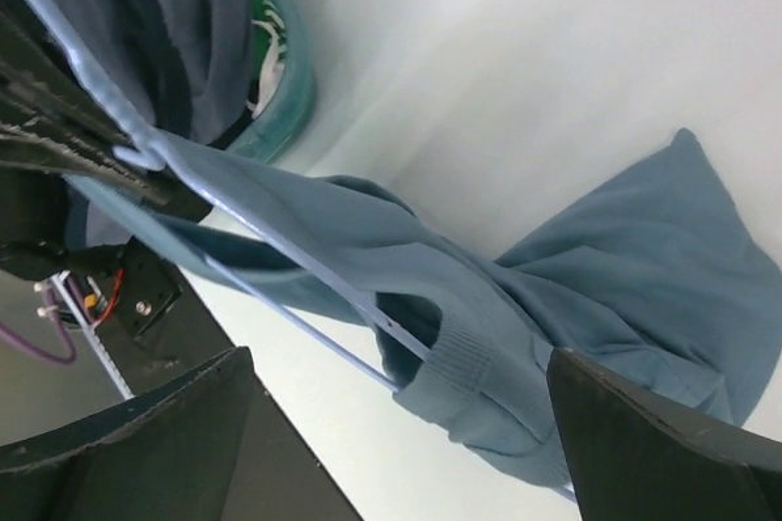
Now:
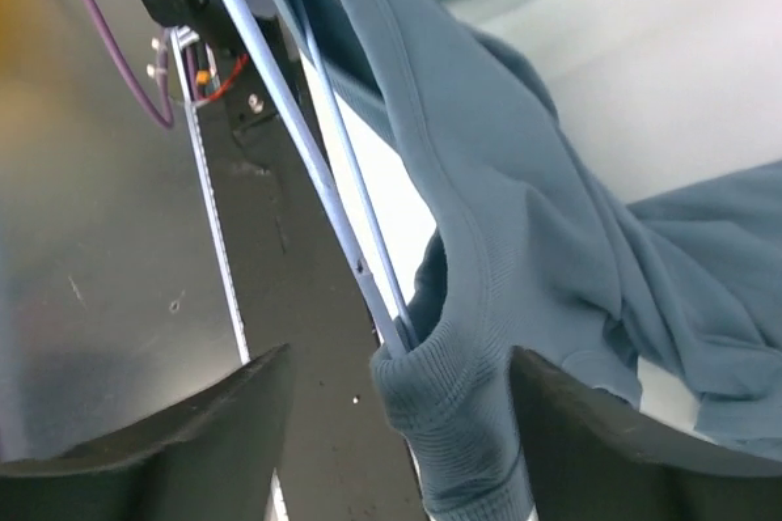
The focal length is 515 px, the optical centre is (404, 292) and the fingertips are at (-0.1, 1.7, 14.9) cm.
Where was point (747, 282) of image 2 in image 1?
[614, 292]
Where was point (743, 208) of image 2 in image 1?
[590, 231]
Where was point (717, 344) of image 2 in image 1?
[606, 354]
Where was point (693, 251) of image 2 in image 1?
[563, 280]
